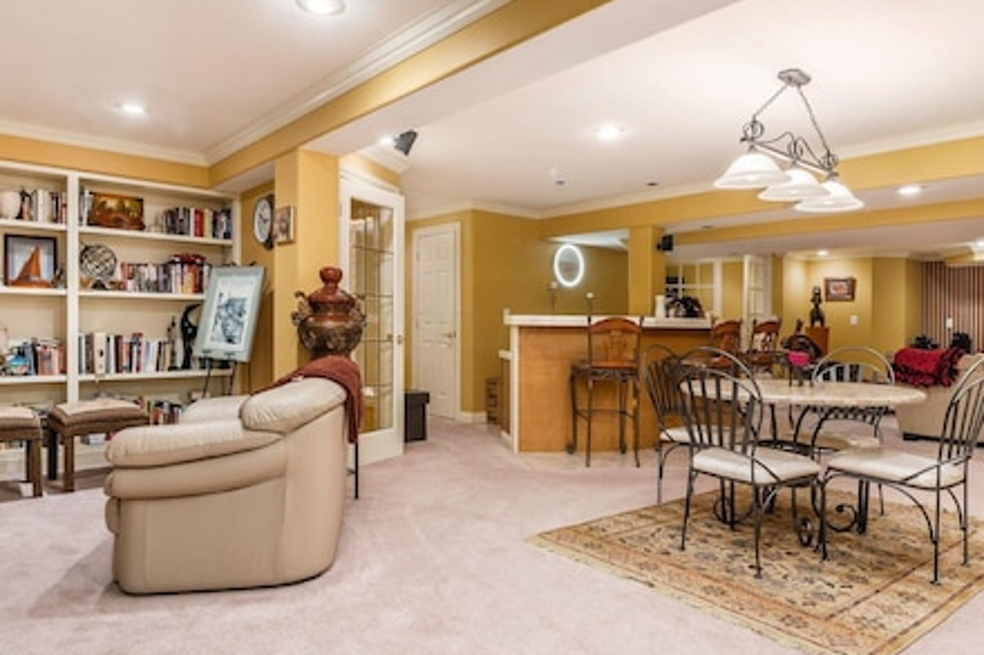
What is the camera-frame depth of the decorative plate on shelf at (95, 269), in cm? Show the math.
Edge pixels: (98, 243), (98, 289)
Real span across the line of sight ~ 36.2 cm
Span in the image = 289 - 243 = 46 px
Focal length ~ 640 px
Distance from the camera = focal length * real span / span in the image = 640 * 36.2 / 46 = 503.7 cm
